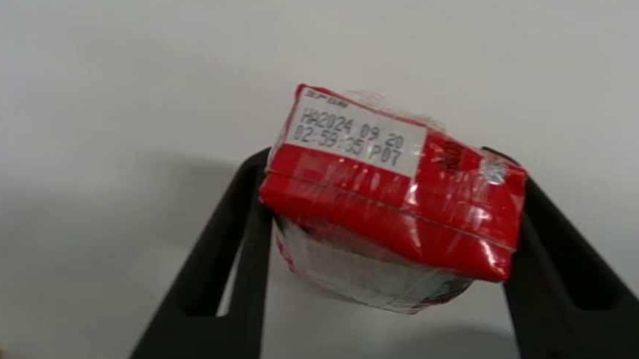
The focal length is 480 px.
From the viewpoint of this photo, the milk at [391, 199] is 84 mm away.
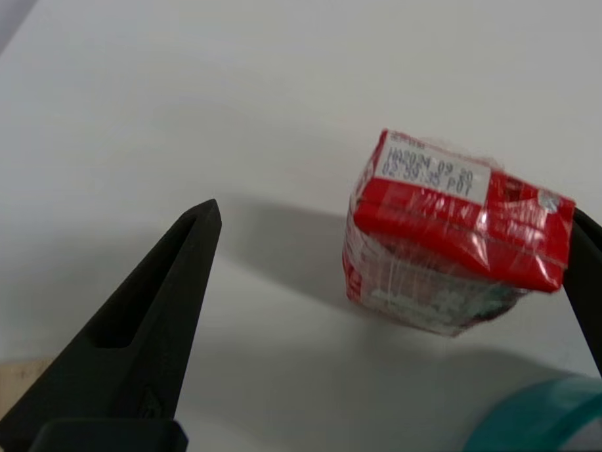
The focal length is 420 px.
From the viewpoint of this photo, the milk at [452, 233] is 88 mm away.
